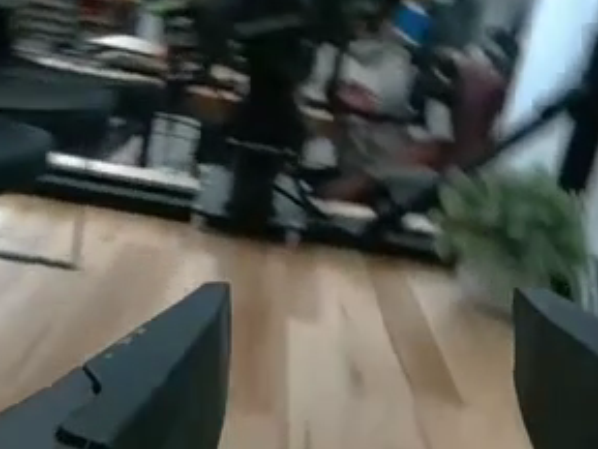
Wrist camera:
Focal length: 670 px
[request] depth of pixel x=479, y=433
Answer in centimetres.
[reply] I'd say 47.0 centimetres.
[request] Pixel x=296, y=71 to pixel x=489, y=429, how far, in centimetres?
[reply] Just about 34.3 centimetres.
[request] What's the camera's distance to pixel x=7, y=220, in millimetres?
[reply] Pixel x=7, y=220 sits about 672 millimetres away.
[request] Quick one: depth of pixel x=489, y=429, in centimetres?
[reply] About 47.9 centimetres from the camera.
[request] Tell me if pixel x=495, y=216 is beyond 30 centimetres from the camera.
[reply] yes
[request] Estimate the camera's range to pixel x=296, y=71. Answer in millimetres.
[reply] The camera is 609 millimetres from pixel x=296, y=71.
